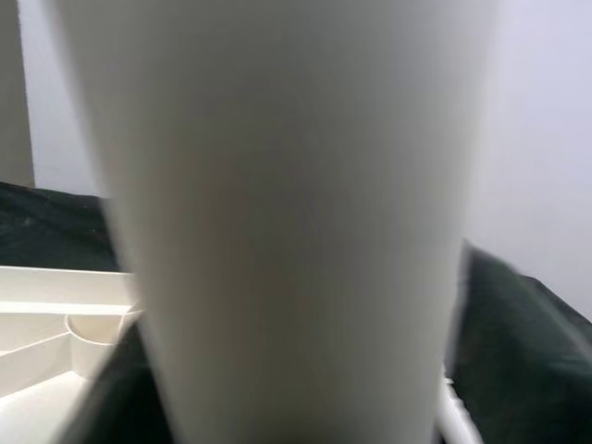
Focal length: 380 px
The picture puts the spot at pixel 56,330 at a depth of 31.4 centimeters.
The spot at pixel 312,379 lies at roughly 6.0 centimeters from the camera.
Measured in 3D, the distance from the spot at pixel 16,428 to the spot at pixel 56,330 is 7.7 centimeters.
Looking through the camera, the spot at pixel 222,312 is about 5.7 centimeters away.
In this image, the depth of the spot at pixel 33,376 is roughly 28.0 centimeters.
